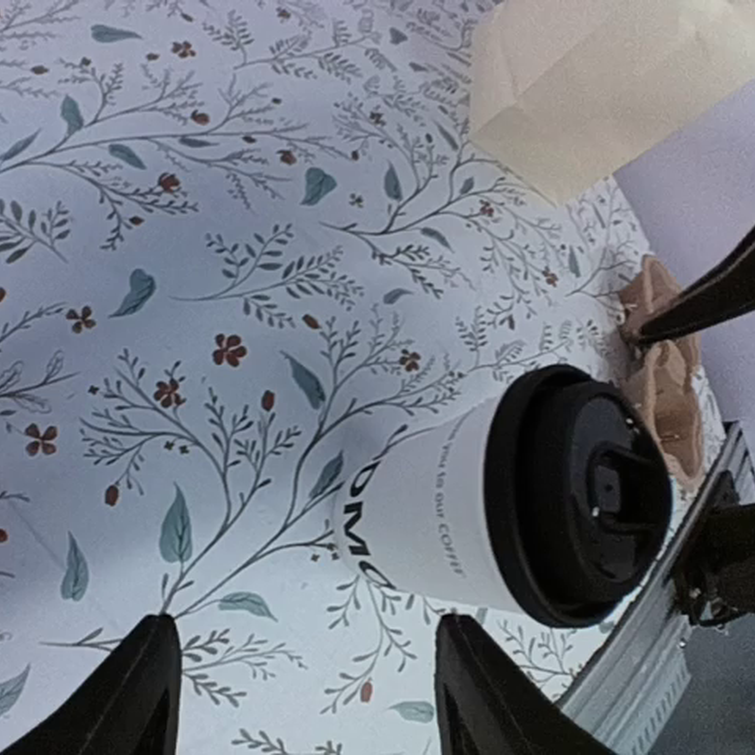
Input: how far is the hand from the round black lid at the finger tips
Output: 0.090 meters.
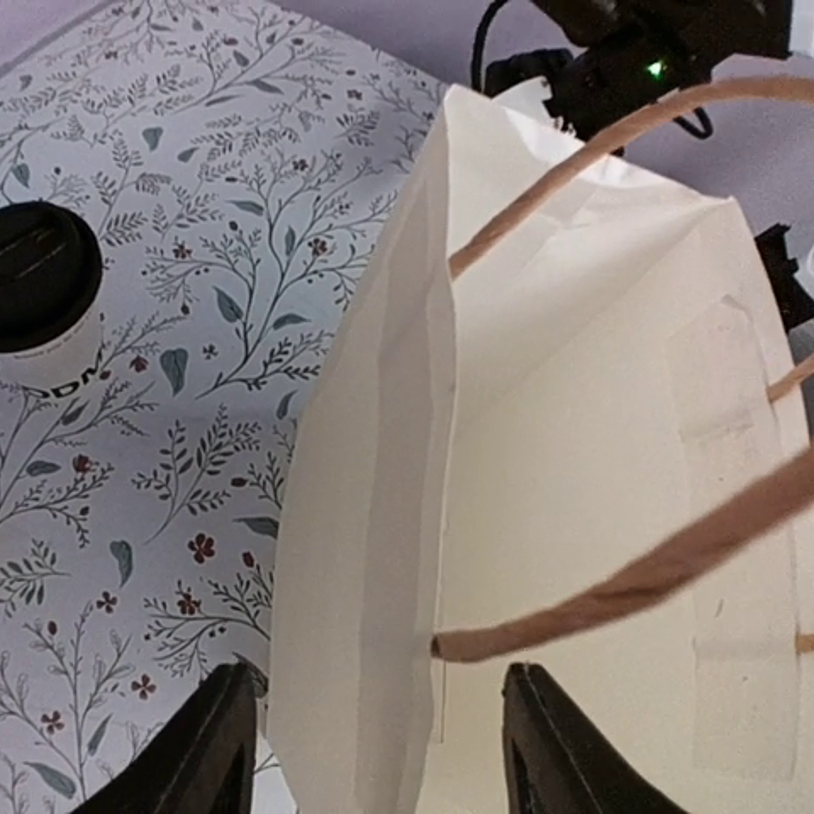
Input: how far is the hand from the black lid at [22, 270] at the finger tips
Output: 0.256 meters.
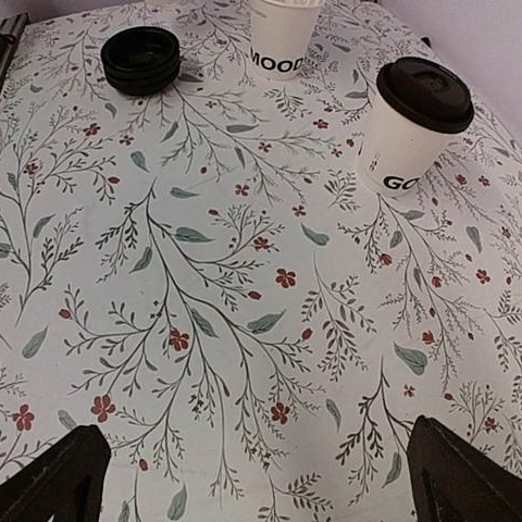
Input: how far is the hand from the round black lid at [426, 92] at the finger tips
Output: 0.270 meters.
